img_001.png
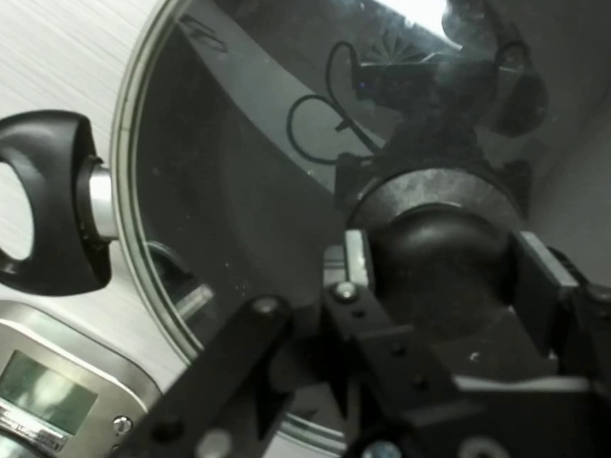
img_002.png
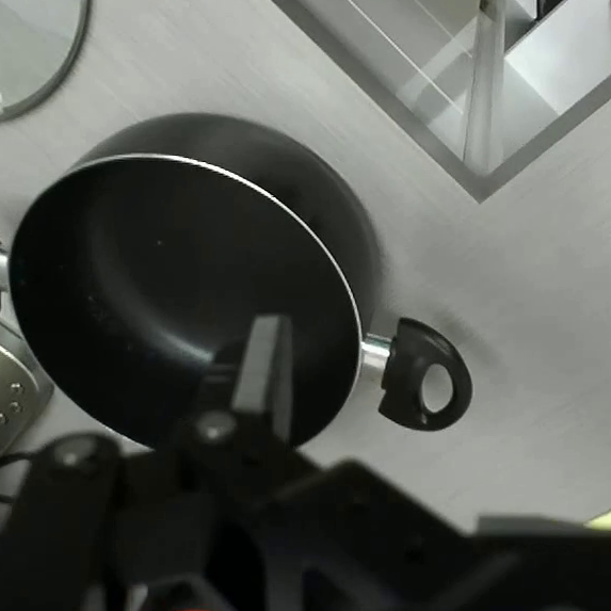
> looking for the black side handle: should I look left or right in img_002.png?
right
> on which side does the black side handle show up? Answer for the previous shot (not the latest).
left
